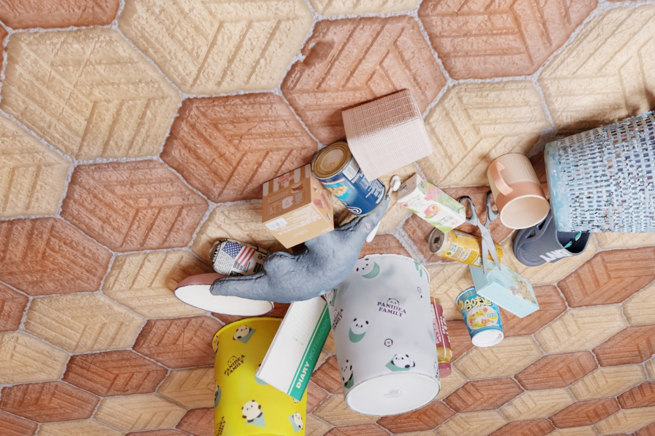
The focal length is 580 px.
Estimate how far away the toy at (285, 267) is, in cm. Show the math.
Opposite edges: (210, 291), (388, 202)
Real span ≈ 35.6 cm
Span in the image = √((388 - 210)² + (291 - 202)²) = 199 px
Distance from the camera = focal length × real span / span in the image = 580 × 35.6 / 199 = 103.8 cm
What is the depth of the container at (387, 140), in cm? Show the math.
Opposite edges: (349, 147), (423, 121)
Real span ≈ 12.0 cm
Span in the image = √((423 - 349)² + (147 - 121)²) = 78 px
Distance from the camera = focal length × real span / span in the image = 580 × 12.0 / 78 = 89.2 cm
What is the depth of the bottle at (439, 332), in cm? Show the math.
Opposite edges: (437, 298), (447, 376)
Real span ≈ 17.1 cm
Span in the image = √((447 - 437)² + (376 - 298)²) = 79 px
Distance from the camera = focal length × real span / span in the image = 580 × 17.1 / 79 = 125.5 cm
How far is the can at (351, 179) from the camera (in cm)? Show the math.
Opposite edges: (321, 149), (374, 209)
Real span ≈ 13.0 cm
Span in the image = √((374 - 321)² + (209 - 149)²) = 80 px
Distance from the camera = focal length × real span / span in the image = 580 × 13.0 / 80 = 94.2 cm
